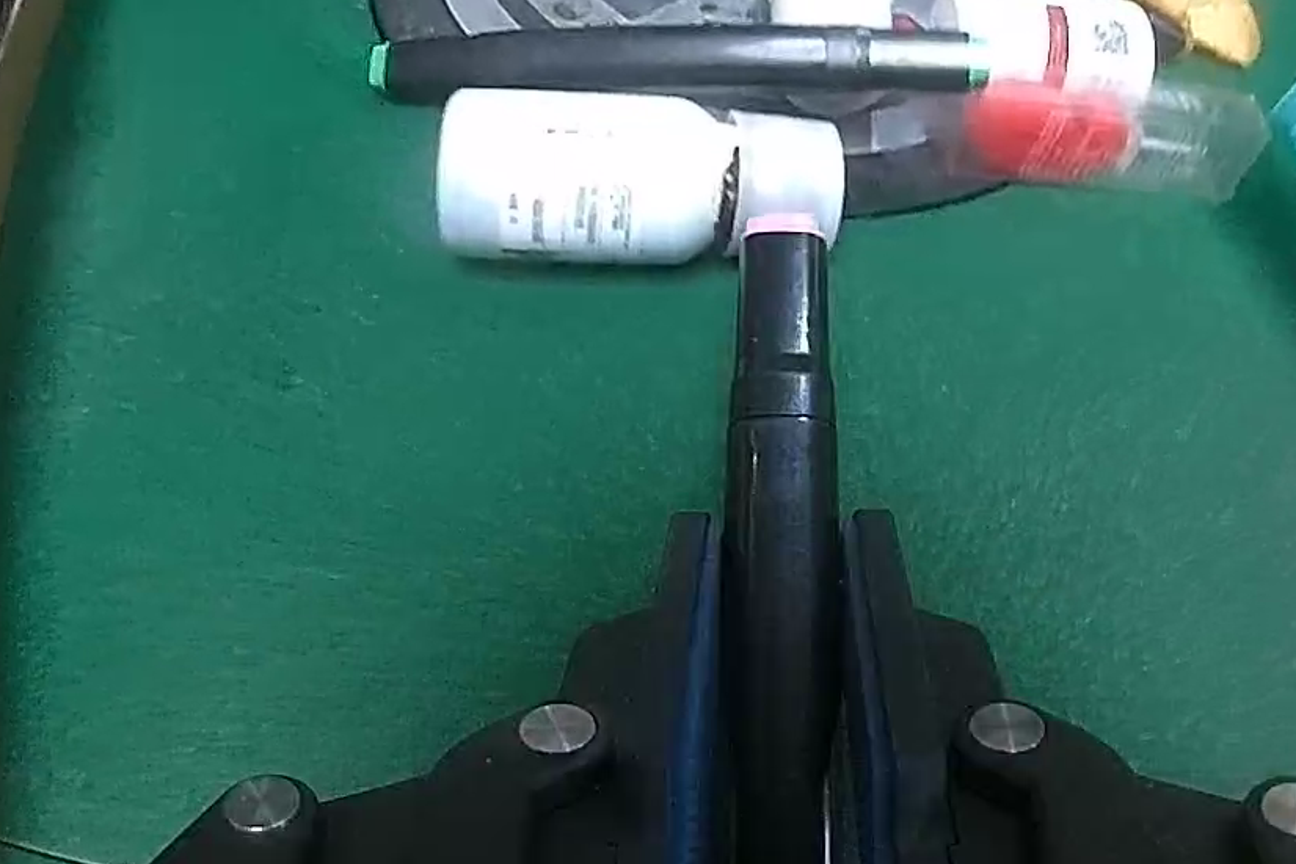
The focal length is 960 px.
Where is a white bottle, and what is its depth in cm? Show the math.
Position in the image: (532, 176)
Edge pixels: (436, 171), (844, 190)
Apparent size = √((844 - 436)² + (190 - 171)²) = 408 px
True size ≈ 7.7 cm
Depth = focal length · true size / apparent size = 960 · 7.7 / 408 = 18.1 cm
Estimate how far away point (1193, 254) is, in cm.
23.3
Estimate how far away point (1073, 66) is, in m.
0.227
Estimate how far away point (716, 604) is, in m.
0.104
